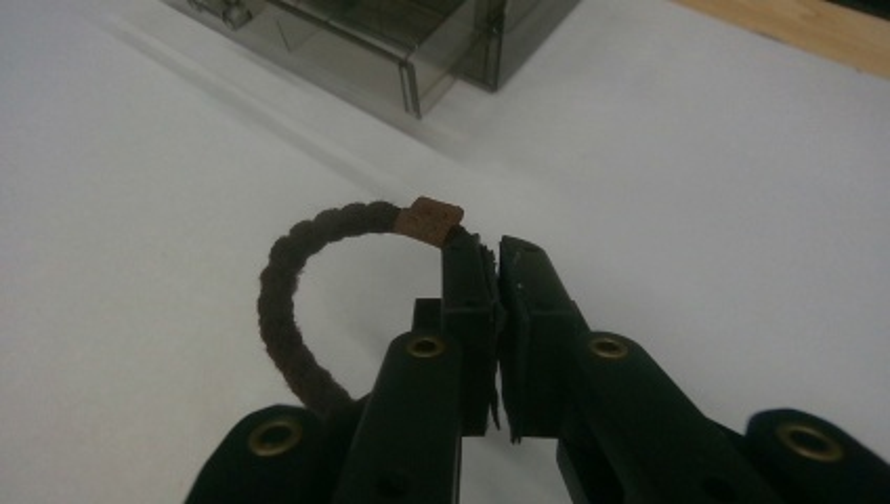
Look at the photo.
Input: depth of the small tan tag
I need it in inches. Number only.
Output: 3.9
Input: From this photo, how wide is the small tan tag? I need it in inches. Number only.
Output: 0.5
